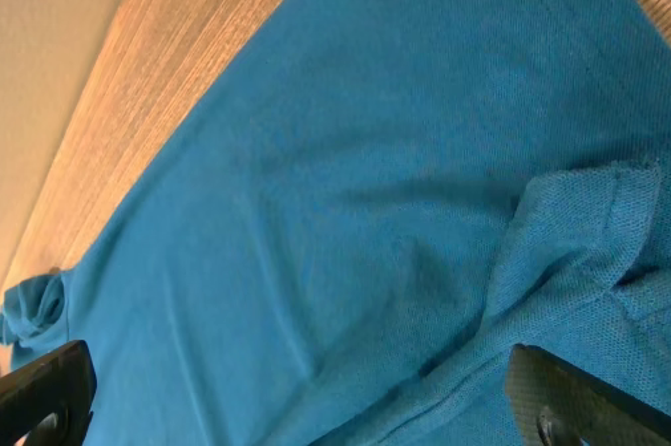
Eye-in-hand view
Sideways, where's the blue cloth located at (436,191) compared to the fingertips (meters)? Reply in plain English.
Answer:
Centering the tool tip on the blue cloth calls for a sideways translation of 0.058 metres to the right.
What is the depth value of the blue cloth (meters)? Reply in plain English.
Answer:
Along the camera's viewing axis, the blue cloth is 0.199 metres out.
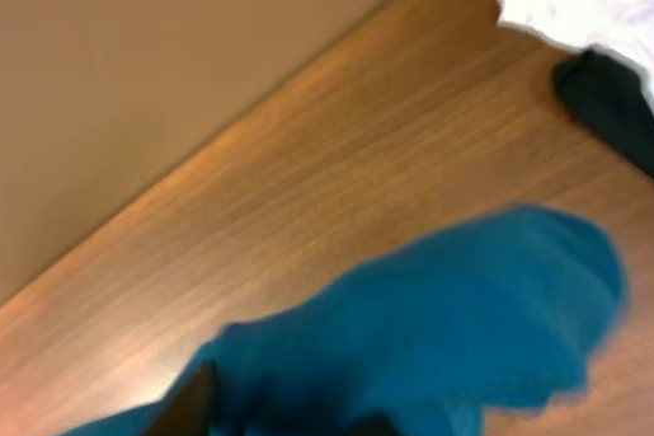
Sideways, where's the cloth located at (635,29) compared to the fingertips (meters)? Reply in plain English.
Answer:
Centering the tool tip on the cloth located at (635,29) calls for a sideways translation of 0.266 metres to the right.
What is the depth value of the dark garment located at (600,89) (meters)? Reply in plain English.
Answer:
Along the camera's viewing axis, the dark garment located at (600,89) is 0.318 metres out.
